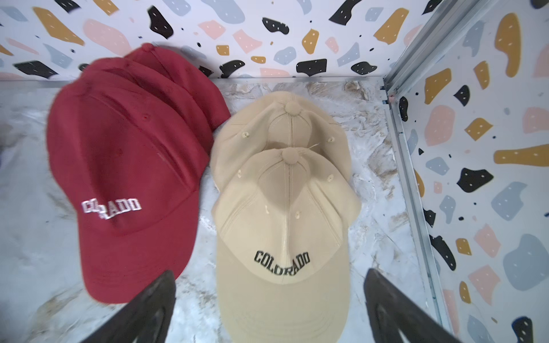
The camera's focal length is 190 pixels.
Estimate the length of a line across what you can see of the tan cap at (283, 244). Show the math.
Actual span ≈ 18.1 cm
Edge pixels: (217, 244), (347, 245)
Span in pixels = √((347 − 217)² + (245 − 244)²) = 130 px
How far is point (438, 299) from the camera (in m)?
0.30
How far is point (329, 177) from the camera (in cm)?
20.6
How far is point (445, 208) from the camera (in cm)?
30.4
